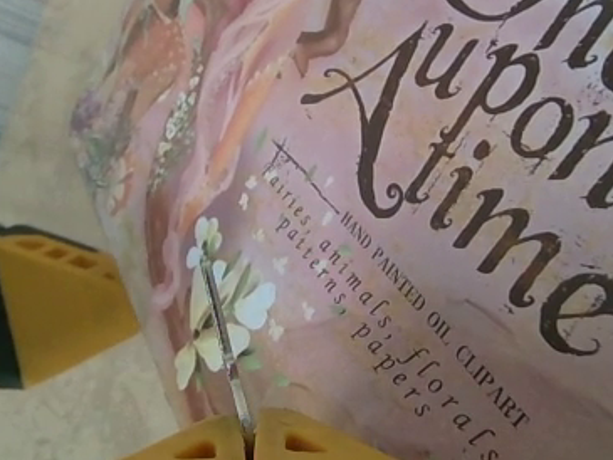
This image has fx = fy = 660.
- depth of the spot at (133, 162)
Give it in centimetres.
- 17.7 cm
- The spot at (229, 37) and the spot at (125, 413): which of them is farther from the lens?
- The spot at (125, 413)
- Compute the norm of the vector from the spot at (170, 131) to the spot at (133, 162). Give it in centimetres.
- 1.9 cm
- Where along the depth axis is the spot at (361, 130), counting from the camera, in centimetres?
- 11.0 cm
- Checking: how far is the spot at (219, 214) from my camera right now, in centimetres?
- 13.7 cm
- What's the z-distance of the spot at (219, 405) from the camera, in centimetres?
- 12.5 cm
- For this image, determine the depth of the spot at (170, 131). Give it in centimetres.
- 16.4 cm
